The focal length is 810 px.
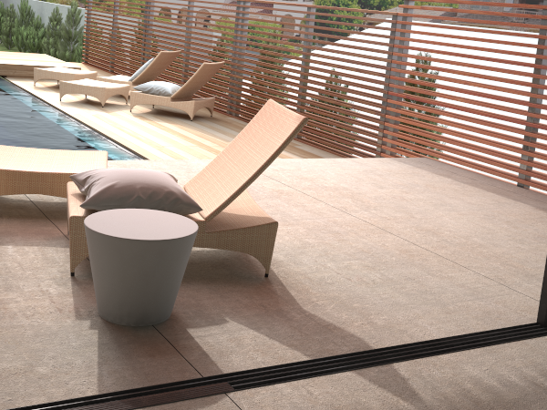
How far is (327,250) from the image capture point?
4.69 metres

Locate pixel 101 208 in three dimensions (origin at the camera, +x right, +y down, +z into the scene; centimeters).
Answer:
(-81, 1, 384)

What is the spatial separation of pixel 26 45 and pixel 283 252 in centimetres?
2205

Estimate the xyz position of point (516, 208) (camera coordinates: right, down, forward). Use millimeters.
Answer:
(1897, 22, 6303)

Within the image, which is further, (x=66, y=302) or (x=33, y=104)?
(x=33, y=104)

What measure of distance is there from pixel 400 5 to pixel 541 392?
19.8 feet

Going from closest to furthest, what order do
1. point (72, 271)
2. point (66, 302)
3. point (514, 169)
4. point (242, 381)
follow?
point (242, 381), point (66, 302), point (72, 271), point (514, 169)

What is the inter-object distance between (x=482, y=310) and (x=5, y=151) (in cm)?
305

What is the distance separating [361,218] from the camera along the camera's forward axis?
550cm

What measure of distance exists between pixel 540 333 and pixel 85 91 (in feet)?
29.6

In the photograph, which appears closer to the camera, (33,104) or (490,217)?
(490,217)

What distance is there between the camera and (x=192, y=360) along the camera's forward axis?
3.12 metres

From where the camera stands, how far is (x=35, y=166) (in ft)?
15.8

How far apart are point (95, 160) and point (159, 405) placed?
267 cm

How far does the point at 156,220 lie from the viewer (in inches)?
137

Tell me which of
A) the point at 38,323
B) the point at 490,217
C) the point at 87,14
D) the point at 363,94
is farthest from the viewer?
the point at 87,14

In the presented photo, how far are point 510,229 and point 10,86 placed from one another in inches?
375

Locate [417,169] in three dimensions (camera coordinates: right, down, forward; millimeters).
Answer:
(1354, -340, 7536)

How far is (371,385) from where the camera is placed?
3.02 m

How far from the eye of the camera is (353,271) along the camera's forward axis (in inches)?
171

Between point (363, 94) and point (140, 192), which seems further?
point (363, 94)

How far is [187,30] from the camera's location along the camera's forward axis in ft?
43.2

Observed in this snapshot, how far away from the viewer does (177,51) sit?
12.7 meters
